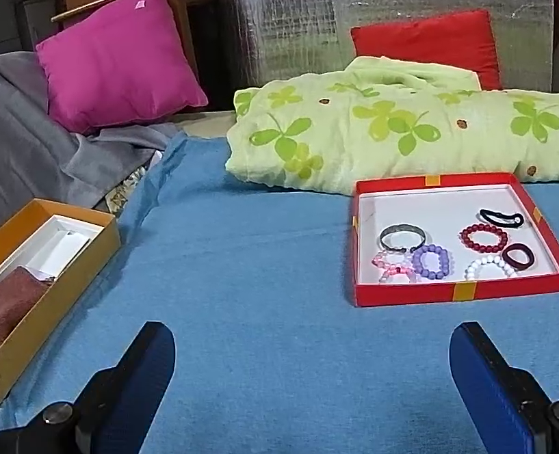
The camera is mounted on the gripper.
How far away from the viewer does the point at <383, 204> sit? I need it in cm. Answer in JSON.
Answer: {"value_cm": 65.1}
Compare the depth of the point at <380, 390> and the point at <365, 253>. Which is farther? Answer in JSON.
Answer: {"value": "point at <365, 253>"}
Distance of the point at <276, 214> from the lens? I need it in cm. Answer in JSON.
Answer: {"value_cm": 69.7}
